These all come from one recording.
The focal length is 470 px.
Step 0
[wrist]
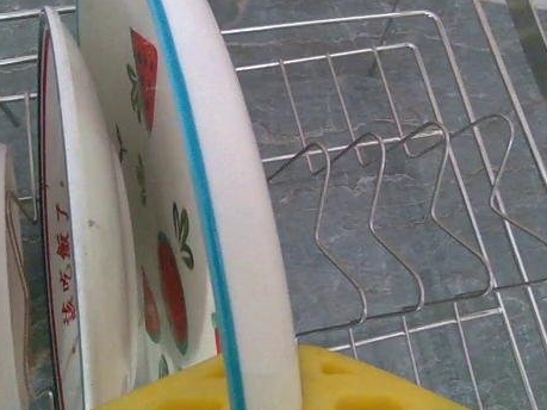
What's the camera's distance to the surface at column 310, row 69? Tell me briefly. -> Somewhere near 0.315 m.
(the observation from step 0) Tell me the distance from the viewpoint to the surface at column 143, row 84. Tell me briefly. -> It's roughly 0.132 m from the lens.
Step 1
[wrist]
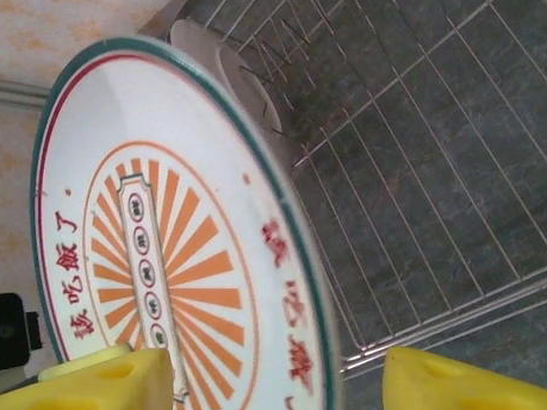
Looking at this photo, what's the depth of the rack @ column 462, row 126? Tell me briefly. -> The rack @ column 462, row 126 sits about 0.392 m away.
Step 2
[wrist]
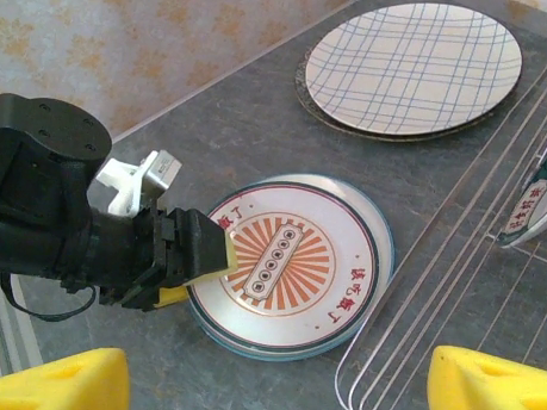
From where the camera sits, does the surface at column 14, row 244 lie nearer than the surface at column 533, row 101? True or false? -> True.
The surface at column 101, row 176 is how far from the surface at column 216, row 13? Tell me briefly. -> ~0.397 m
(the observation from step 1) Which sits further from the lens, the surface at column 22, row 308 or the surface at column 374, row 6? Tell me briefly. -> the surface at column 374, row 6
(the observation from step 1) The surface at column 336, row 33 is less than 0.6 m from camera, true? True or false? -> True.
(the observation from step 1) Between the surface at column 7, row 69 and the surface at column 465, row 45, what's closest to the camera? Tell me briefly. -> The surface at column 465, row 45, it seems.
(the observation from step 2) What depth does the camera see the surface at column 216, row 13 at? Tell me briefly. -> About 0.700 m from the camera.
